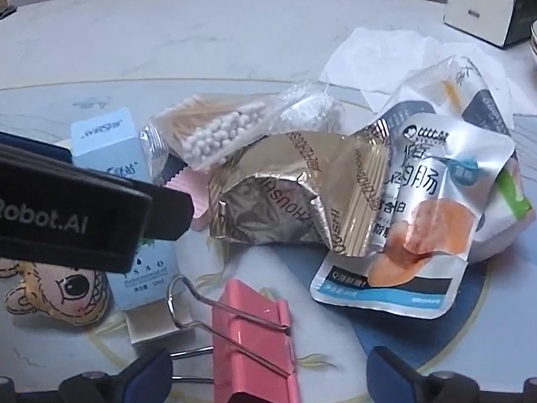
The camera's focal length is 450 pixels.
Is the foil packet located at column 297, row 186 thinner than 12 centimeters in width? yes
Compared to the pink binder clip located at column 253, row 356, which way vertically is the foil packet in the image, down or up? up
